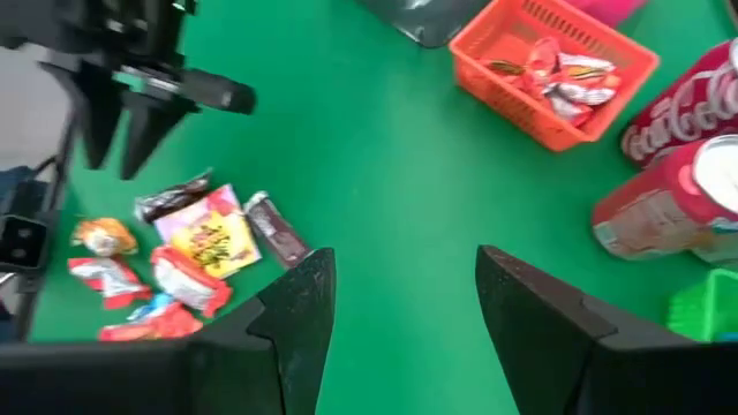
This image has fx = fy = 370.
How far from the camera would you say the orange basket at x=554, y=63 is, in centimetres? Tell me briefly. The orange basket at x=554, y=63 appears at a camera distance of 34.5cm.
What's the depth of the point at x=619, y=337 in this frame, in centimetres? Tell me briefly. The distance from the camera to the point at x=619, y=337 is 5.9cm.
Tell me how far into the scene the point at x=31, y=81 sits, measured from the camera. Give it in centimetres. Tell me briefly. The point at x=31, y=81 is at a depth of 42.3cm.
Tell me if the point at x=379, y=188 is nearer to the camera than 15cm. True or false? False.
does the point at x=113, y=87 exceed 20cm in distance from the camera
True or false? True.
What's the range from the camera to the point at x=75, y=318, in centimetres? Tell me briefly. The depth of the point at x=75, y=318 is 33.5cm.
